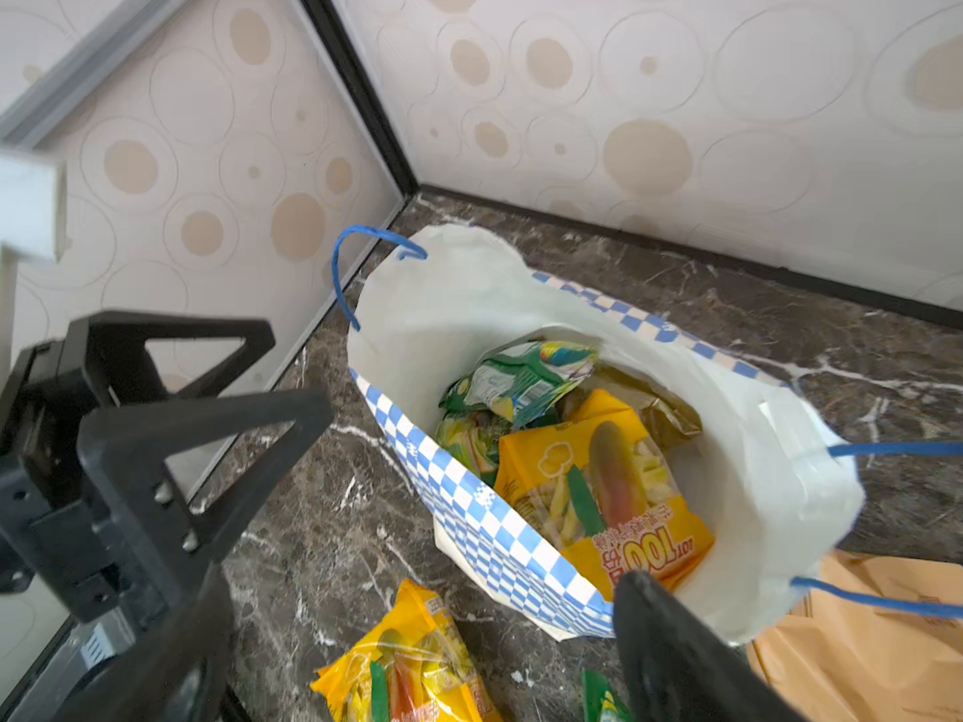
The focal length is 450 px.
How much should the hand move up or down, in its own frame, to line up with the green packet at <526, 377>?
down: 13.5 cm
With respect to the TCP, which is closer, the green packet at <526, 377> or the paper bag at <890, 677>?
the green packet
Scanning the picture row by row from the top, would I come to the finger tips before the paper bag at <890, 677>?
yes
